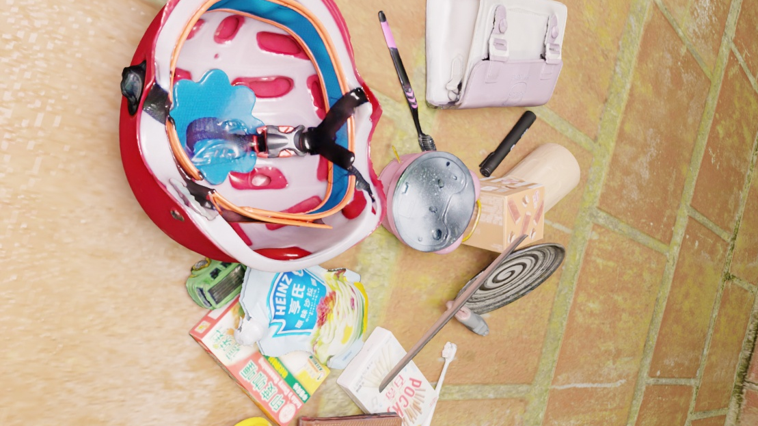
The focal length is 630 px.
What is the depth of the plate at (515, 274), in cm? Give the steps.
Opposite edges: (474, 312), (555, 243)
True span across the line of sight ≈ 15.0 cm
Span in pixels = √((555 - 474)² + (312 - 243)²) = 106 px
Distance = focal length · true span / span in pixels = 630 · 15.0 / 106 = 89.2 cm
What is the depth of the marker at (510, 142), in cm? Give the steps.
Opposite edges: (533, 112), (481, 174)
True span across the line of sight ≈ 11.6 cm
Span in pixels = √((533 - 481)² + (174 - 112)²) = 81 px
Distance = focal length · true span / span in pixels = 630 · 11.6 / 81 = 90.2 cm
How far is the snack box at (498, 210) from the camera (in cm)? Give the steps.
Opposite edges: (465, 232), (544, 232)
True span across the line of sight ≈ 10.6 cm
Span in pixels = 544 - 465 = 79 px
Distance = focal length · true span / span in pixels = 630 · 10.6 / 79 = 84.5 cm
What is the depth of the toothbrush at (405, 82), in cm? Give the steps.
Opposite edges: (378, 13), (430, 150)
True span across the line of sight ≈ 17.1 cm
Span in pixels = √((430 - 378)² + (150 - 13)²) = 147 px
Distance = focal length · true span / span in pixels = 630 · 17.1 / 147 = 73.3 cm
